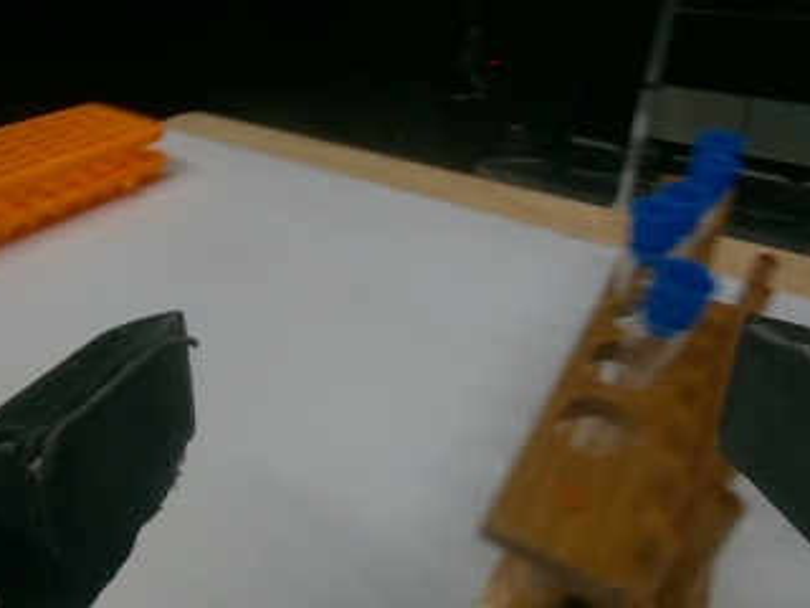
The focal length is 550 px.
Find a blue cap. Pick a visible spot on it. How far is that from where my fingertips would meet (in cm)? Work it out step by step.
Where the fingertips would meet: pixel (442, 335), depth ~ 11.2 cm
Blue cap: pixel (682, 290), depth ~ 14.9 cm
Forward = object depth - fingertip depth = 14.9 - 11.2 = 3.7 cm
Right of the fingertips ~ 6.8 cm
Down from the fingertips ~ -1.0 cm
Total distance = sqrt(forward**2 + right**2 + down**2) = sqrt(3.7**2 + 6.8**2 + (-1.0)**2) = 7.8 cm
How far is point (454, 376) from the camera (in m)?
0.297
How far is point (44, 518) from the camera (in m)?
0.057
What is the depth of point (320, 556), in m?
0.218
